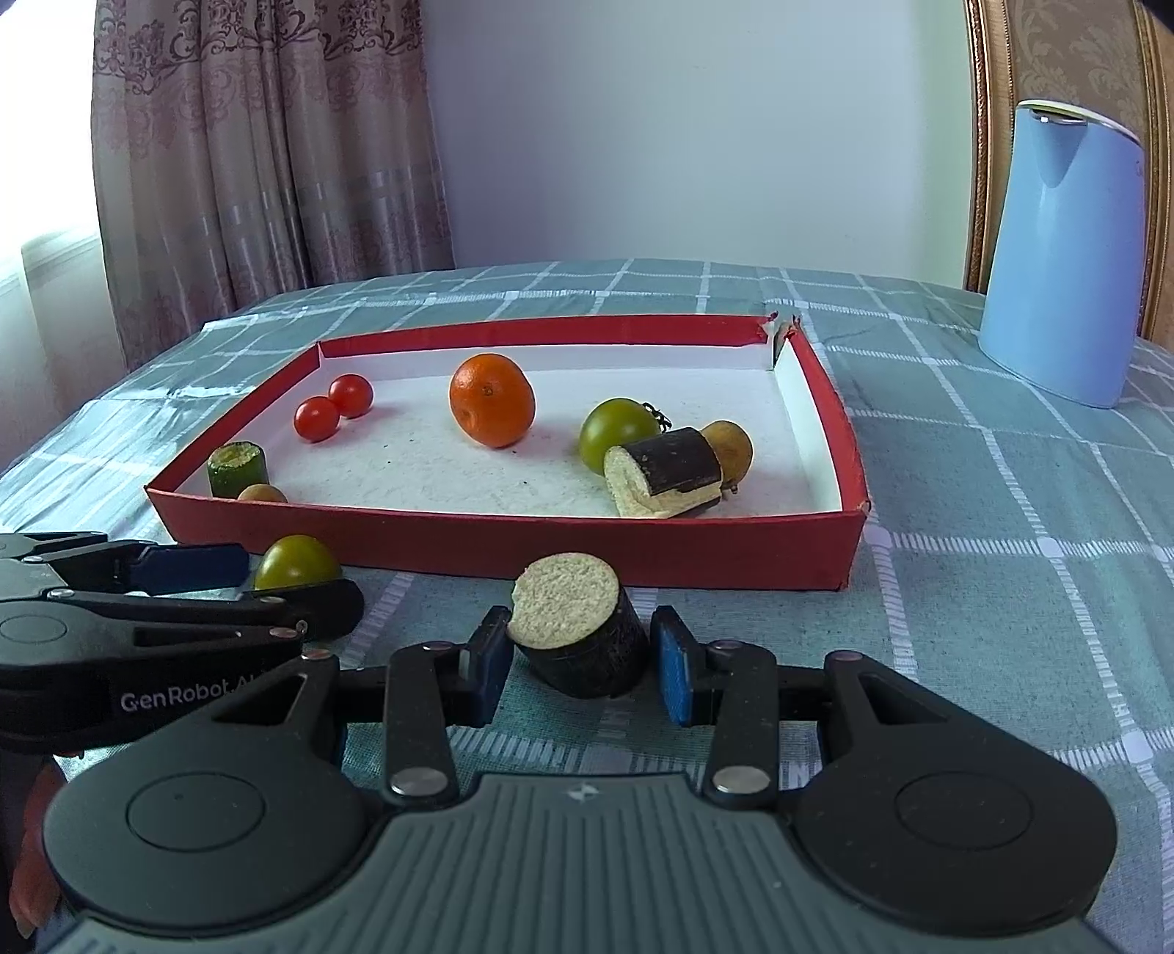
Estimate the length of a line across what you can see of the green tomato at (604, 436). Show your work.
True size ≈ 3.4 cm
Edges: (580, 454), (645, 407)
Size in pixels = √((645 - 580)² + (454 - 407)²) = 80 px
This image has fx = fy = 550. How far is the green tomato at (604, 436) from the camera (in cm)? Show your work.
Depth = focal length × true size / size in pixels = 550 × 3.4 / 80 = 23.4 cm
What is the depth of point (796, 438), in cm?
25.4
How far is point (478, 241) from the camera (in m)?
1.290
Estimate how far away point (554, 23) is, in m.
0.878
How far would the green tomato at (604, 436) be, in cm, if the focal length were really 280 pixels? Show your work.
Depth = focal length × true size / size in pixels = 280 × 3.4 / 80 = 11.9 cm
